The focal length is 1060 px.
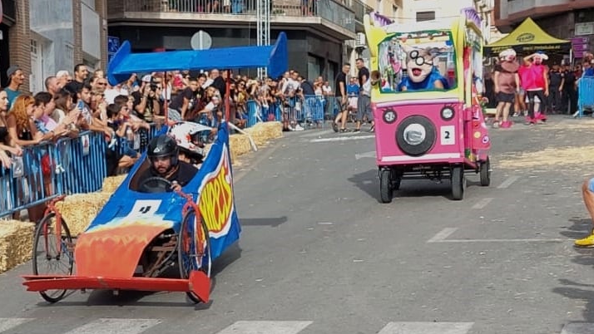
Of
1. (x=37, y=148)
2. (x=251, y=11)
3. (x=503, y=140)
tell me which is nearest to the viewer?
(x=37, y=148)

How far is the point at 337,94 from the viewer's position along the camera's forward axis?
4172cm

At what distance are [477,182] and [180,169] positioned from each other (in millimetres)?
7305

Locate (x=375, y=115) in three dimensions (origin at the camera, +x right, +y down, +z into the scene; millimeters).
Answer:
(1063, -692, 14397)

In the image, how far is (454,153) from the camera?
14.0 m

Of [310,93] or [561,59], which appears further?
[561,59]

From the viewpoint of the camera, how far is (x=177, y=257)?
8.65 metres

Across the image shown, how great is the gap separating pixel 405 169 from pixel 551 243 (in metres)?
4.24

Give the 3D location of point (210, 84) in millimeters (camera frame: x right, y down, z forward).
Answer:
(-2136, -2051, 26280)

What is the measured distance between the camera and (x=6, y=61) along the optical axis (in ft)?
83.3

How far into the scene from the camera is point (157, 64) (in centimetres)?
1230

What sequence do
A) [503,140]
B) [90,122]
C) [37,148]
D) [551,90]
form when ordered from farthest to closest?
[551,90]
[503,140]
[90,122]
[37,148]

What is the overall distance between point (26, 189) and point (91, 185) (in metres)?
2.52

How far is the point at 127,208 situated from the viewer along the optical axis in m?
9.13

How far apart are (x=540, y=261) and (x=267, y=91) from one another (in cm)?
2177

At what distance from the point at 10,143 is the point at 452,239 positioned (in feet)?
18.3

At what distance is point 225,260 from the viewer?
10638 millimetres

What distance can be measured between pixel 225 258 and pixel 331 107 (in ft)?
88.1

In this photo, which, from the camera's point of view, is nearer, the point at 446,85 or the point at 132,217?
the point at 132,217

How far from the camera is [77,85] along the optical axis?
56.8ft

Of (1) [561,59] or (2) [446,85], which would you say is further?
(1) [561,59]

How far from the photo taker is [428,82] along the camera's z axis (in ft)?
48.0

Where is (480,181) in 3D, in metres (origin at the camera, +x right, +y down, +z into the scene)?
(2.69, 0.21, 15.61)
